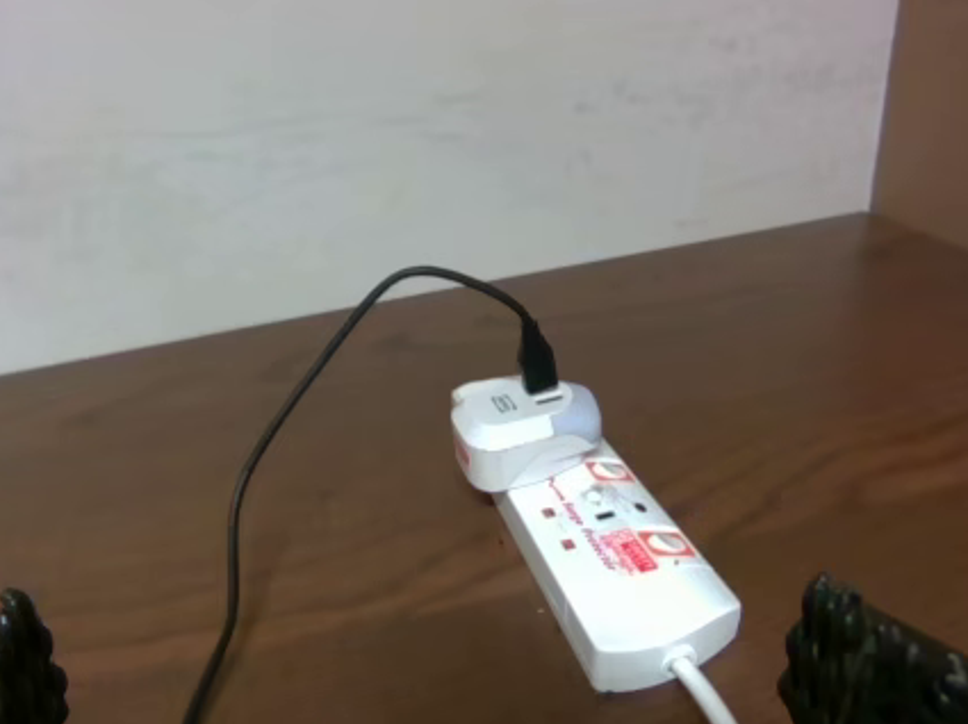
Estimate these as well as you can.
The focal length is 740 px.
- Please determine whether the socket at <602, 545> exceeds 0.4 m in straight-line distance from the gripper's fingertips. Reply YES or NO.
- NO
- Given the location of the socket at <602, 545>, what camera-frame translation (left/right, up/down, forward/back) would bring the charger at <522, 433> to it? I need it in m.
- 0.029 m to the right, 0.045 m down, 0.033 m back
